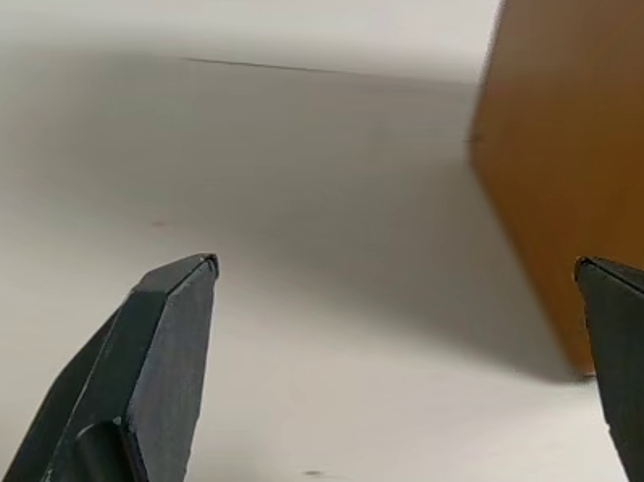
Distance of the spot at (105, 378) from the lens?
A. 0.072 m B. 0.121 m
A.
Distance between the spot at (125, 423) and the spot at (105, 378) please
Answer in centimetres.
0.7 cm.
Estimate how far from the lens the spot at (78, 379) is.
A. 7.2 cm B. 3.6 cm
A.
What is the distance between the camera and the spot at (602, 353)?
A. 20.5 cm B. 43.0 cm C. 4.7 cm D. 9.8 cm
D.
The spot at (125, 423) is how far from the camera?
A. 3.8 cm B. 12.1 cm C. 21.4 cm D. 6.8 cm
D.
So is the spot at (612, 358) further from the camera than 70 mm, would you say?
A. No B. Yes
B.
